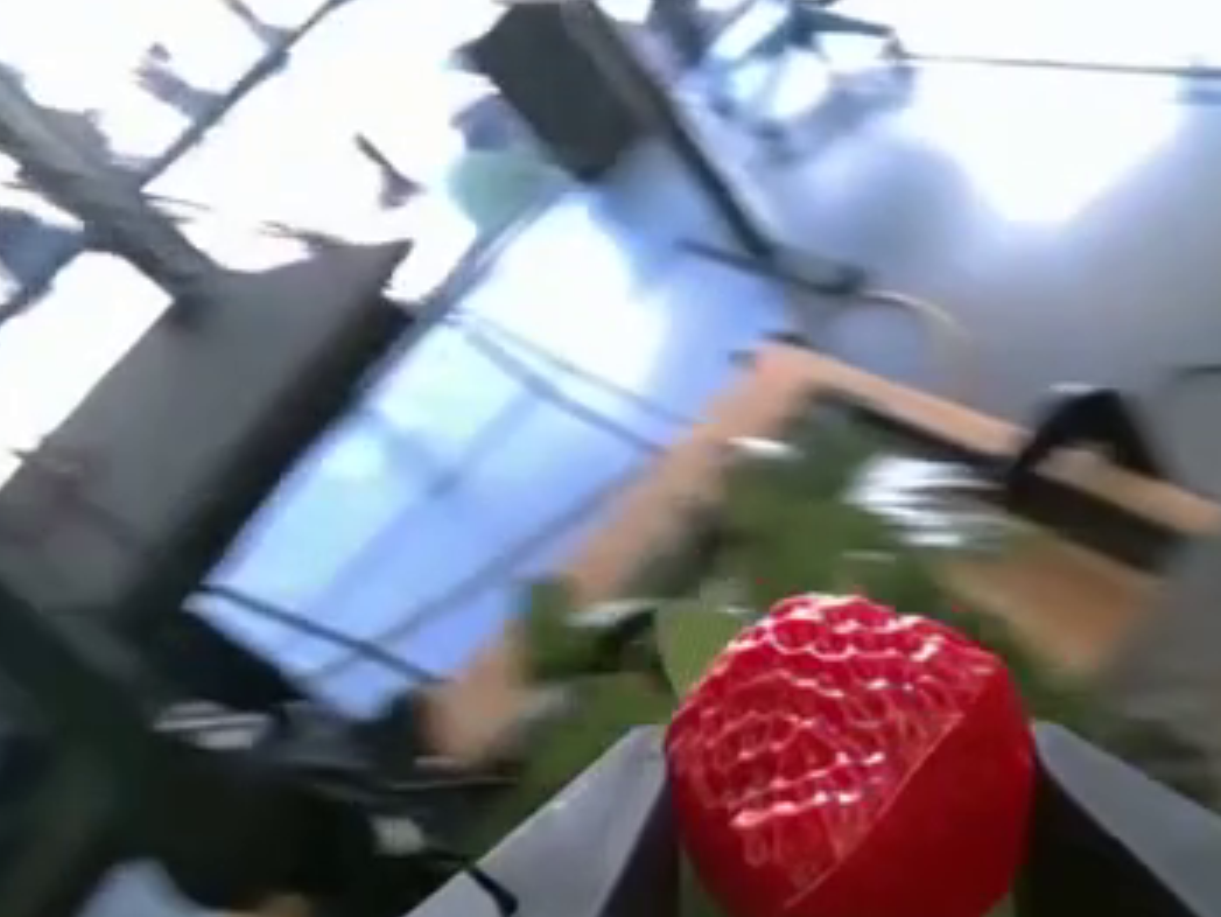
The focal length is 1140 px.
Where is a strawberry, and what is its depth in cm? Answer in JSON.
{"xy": [851, 782], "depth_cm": 8.5}
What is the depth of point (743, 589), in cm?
31.2
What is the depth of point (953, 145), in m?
2.59
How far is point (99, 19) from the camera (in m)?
2.92
